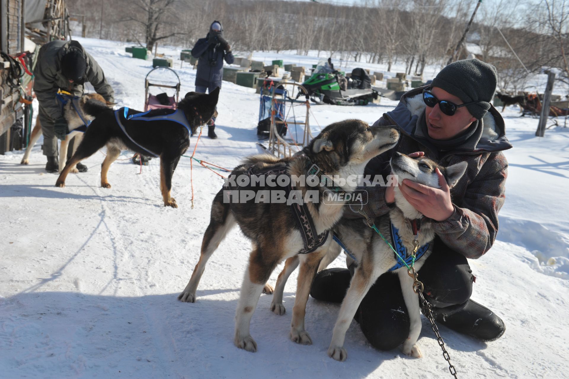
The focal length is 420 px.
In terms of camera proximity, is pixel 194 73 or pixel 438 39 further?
pixel 438 39

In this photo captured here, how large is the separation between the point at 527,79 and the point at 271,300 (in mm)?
28054

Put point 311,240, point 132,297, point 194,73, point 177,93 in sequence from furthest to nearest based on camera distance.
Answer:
1. point 194,73
2. point 177,93
3. point 132,297
4. point 311,240

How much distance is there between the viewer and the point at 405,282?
2.28m

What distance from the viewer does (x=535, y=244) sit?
4.11 meters

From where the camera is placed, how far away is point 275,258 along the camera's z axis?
2.15 m

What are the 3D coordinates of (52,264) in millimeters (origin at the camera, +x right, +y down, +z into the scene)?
(-1555, 505, 2801)

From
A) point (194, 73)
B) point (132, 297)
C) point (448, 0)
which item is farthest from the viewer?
point (448, 0)

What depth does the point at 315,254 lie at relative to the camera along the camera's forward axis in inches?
89.8

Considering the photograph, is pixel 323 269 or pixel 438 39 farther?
pixel 438 39

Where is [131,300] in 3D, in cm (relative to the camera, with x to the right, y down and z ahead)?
(-92, 67, 252)

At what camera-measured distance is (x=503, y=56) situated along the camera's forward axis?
29.0 metres

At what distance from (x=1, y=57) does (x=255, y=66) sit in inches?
878

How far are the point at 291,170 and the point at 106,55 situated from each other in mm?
24036

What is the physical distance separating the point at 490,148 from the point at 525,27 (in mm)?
12183

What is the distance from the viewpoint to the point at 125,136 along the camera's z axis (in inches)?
175

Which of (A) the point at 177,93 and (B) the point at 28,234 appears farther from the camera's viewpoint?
(A) the point at 177,93

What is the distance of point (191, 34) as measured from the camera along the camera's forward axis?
3800 centimetres

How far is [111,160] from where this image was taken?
4820 mm

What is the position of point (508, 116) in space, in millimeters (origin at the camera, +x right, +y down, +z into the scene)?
(9156, -2981, 17078)

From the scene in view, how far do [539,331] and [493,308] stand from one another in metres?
0.29

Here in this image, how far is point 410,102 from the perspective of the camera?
269 cm

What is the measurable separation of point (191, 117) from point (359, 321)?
298cm
